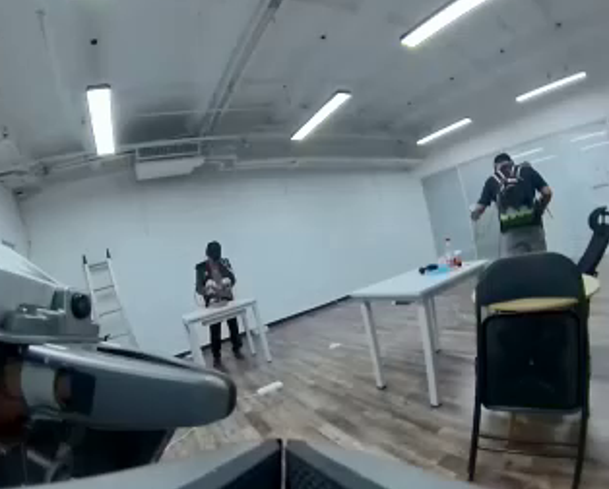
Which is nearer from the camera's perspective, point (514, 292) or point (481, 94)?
point (514, 292)

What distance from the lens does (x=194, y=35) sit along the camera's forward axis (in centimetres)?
260.9

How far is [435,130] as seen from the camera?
18.910ft

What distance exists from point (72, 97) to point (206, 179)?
93.74 inches

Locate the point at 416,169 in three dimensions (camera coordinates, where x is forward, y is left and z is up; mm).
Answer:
(7109, -2764, 1907)

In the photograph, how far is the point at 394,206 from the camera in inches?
254.83

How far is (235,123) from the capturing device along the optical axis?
482.3 centimetres

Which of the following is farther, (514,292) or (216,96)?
(216,96)

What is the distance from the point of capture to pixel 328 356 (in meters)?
2.892

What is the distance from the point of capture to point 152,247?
4.133 meters

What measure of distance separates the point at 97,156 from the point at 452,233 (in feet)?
22.825

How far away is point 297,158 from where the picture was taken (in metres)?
5.149

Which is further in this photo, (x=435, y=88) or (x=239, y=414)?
(x=435, y=88)

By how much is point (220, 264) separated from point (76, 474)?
3415 mm

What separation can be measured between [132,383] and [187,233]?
183.73 inches

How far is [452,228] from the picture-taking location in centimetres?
638.2

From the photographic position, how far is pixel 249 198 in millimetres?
5009

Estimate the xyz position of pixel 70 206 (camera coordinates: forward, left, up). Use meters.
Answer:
(3.693, 3.492, 0.701)

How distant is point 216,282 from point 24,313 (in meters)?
3.331

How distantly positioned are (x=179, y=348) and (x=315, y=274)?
2.661 metres

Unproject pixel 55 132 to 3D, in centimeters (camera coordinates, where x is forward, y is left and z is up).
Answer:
(299.6, 313.8, 157.3)

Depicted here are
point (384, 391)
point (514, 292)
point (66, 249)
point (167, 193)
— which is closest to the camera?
point (514, 292)

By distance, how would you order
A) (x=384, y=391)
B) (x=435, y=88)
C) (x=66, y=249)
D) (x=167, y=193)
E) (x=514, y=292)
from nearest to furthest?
(x=514, y=292)
(x=384, y=391)
(x=66, y=249)
(x=167, y=193)
(x=435, y=88)
